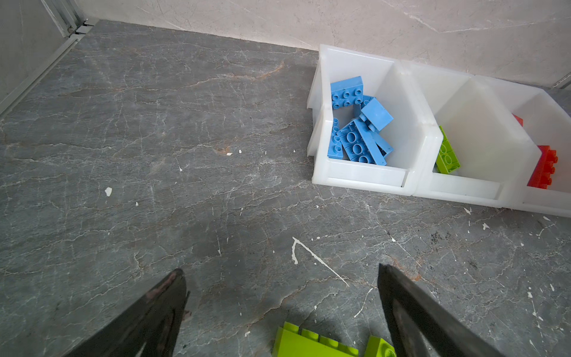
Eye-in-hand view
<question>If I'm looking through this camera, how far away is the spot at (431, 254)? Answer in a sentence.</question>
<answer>The camera is 0.228 meters from the spot at (431, 254).</answer>
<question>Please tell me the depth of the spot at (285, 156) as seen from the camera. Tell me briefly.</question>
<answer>Around 0.268 meters.</answer>
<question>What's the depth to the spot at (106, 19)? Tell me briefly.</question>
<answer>About 0.371 meters from the camera.</answer>
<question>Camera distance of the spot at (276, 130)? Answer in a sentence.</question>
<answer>It's 0.289 meters away.</answer>
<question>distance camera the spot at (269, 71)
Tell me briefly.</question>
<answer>0.361 meters.</answer>
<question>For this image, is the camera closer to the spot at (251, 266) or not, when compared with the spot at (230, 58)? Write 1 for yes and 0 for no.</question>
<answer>1</answer>
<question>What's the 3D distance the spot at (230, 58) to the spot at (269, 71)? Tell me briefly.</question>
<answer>0.076 meters</answer>
